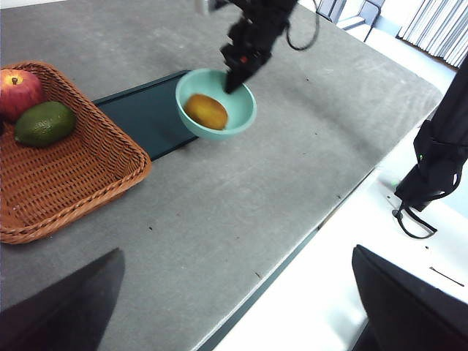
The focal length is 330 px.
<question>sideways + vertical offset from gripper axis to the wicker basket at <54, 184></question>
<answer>left 252 mm; down 99 mm</answer>
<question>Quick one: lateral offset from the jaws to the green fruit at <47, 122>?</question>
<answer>left 266 mm</answer>
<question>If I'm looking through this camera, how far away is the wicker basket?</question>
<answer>453 mm</answer>
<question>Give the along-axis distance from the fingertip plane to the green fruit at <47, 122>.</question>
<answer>353 mm</answer>
